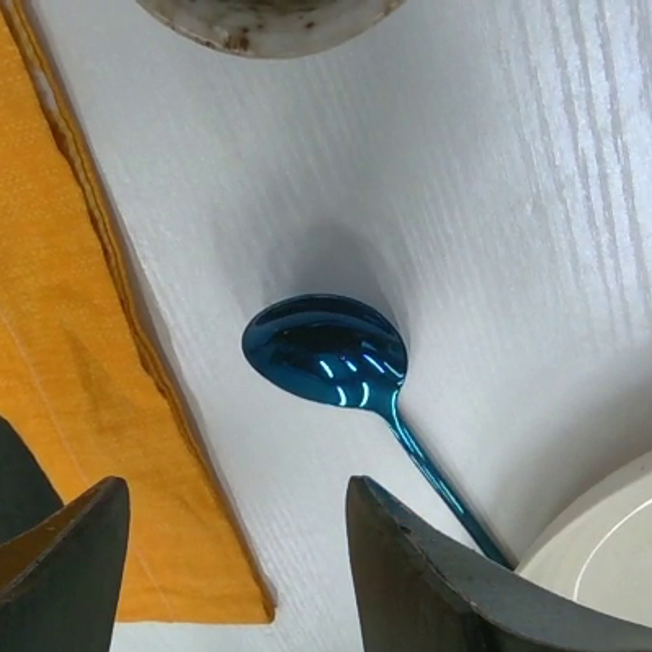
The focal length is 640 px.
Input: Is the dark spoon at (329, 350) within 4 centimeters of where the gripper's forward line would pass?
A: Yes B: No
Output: A
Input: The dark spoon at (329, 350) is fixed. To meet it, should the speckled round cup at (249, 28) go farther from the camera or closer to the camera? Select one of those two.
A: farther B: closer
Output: A
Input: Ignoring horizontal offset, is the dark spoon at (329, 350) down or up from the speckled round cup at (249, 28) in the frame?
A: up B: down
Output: B
